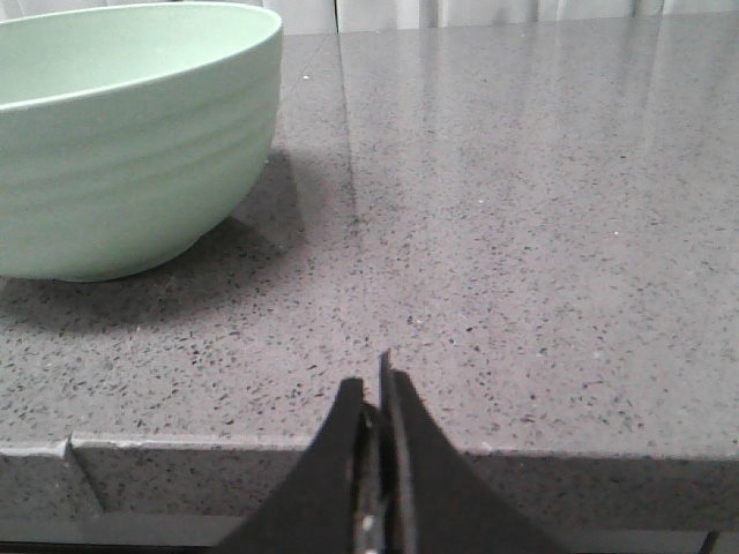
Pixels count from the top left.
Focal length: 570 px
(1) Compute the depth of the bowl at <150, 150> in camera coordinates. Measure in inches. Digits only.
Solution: 8
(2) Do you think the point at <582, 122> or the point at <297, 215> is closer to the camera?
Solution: point at <297, 215>
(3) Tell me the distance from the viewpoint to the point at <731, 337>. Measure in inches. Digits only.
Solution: 8
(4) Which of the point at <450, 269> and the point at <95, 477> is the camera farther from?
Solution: point at <450, 269>
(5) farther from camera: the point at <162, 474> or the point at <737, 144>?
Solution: point at <737, 144>
